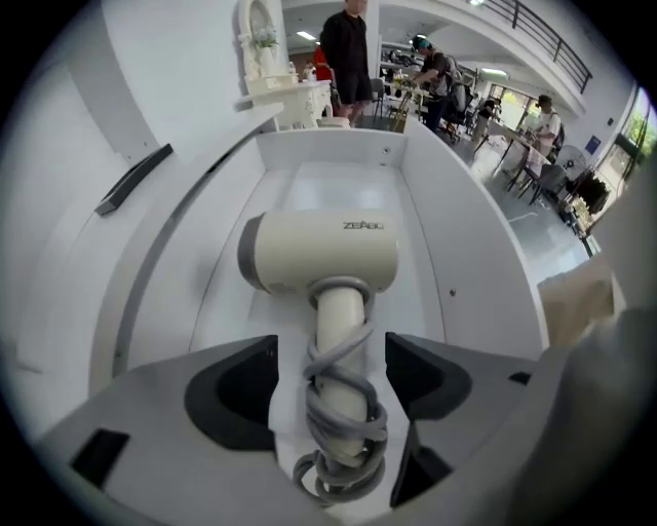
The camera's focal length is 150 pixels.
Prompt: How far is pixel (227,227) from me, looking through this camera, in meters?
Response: 0.213 m.

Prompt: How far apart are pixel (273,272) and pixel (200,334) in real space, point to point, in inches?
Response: approx 5.8 in

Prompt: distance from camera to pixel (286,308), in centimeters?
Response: Looks like 15.2 cm.

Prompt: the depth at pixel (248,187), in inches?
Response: Looks like 10.1 in.

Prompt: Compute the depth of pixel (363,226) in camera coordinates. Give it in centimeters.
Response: Around 10.9 cm.

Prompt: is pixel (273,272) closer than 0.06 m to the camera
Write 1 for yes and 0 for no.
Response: 0

